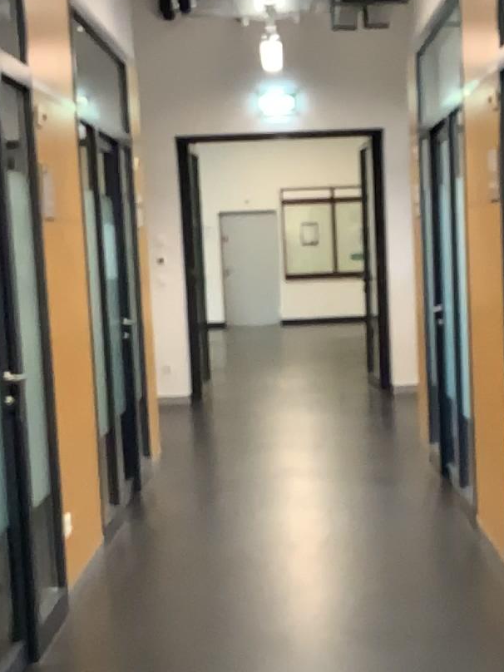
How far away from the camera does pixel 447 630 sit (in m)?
4.78

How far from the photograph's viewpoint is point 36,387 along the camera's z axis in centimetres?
507

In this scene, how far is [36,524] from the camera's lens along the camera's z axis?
16.4 ft

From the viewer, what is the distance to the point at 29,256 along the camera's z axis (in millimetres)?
5018

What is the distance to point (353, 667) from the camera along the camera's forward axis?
14.5 ft
